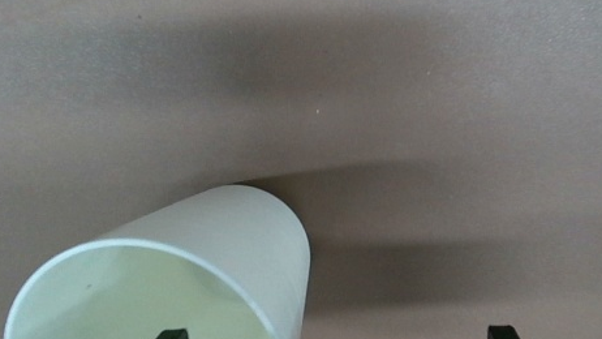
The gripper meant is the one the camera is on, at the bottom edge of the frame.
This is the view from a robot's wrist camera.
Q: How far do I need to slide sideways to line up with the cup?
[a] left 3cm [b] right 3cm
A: [a]
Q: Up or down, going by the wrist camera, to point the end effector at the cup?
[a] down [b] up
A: [b]
